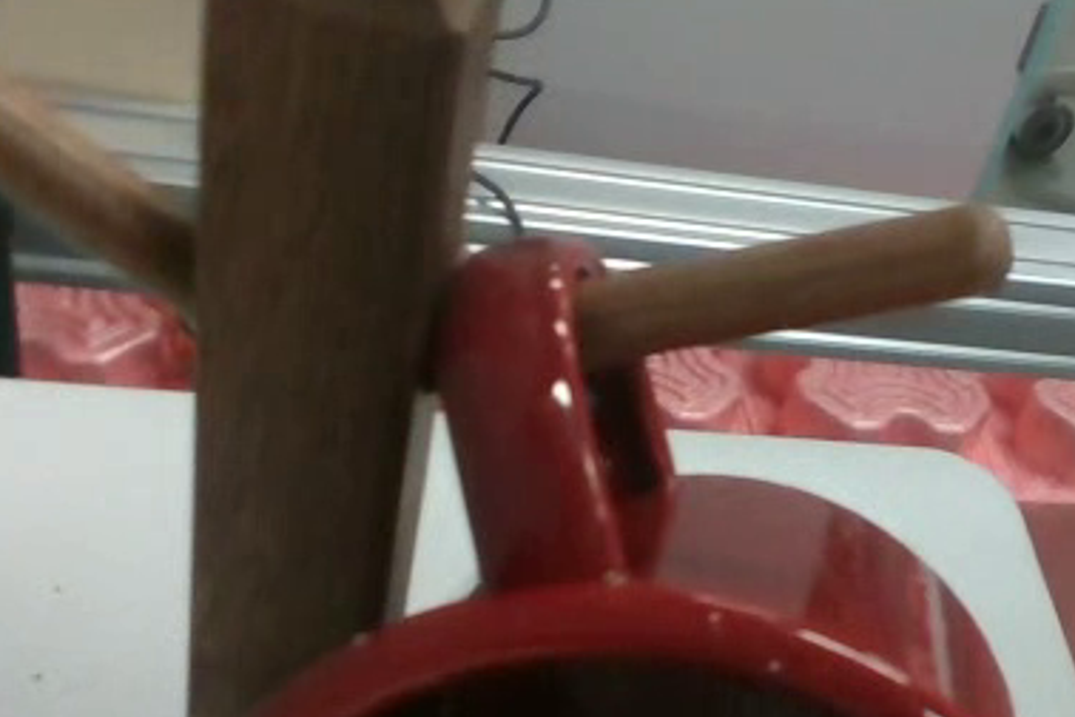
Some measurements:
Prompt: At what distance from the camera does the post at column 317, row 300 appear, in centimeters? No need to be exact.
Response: About 17 cm

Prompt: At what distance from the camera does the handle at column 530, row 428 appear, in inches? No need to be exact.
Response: About 6 in

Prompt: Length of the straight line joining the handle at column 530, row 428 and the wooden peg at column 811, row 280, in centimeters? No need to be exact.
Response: About 3 cm

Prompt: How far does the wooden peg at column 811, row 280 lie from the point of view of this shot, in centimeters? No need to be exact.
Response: About 17 cm

